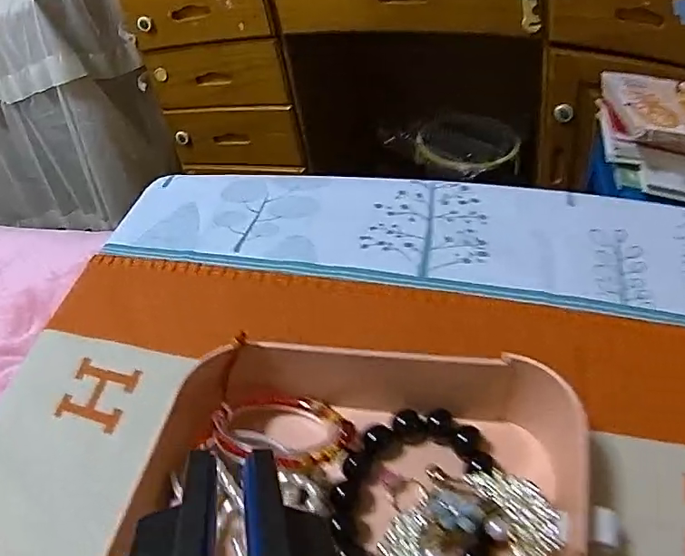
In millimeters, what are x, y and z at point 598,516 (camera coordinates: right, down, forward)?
(105, 89, 188)

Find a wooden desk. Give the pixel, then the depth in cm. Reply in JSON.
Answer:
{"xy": [406, 14], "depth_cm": 90.3}

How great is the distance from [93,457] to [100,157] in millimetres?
1092

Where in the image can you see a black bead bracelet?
(415, 426)

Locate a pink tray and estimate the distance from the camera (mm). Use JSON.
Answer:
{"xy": [533, 372], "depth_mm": 225}

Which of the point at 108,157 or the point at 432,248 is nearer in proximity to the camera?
the point at 432,248

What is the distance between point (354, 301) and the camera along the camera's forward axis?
1.076 feet

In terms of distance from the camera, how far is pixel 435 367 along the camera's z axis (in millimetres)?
236

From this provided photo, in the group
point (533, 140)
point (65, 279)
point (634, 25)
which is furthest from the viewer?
point (533, 140)

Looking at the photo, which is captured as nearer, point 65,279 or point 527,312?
point 527,312

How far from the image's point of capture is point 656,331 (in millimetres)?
284

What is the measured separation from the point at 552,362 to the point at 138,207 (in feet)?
1.10

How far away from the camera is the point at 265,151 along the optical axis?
1.21 m

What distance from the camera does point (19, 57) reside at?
103.5 cm

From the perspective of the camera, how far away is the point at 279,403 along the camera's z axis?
26.7cm

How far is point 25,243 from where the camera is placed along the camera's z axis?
64.5 centimetres

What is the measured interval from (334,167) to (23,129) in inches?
30.73

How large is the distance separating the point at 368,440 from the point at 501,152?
1.06 m

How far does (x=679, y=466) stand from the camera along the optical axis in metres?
0.23

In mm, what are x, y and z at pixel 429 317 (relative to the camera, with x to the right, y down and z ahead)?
(50, 21, 312)
